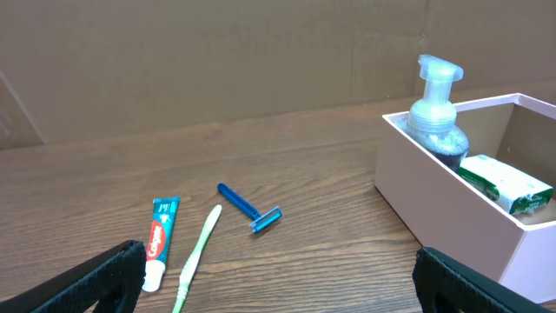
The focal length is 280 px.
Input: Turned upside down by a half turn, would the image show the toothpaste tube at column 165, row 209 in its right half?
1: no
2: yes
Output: 2: yes
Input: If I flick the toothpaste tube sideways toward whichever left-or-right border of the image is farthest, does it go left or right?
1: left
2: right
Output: 2: right
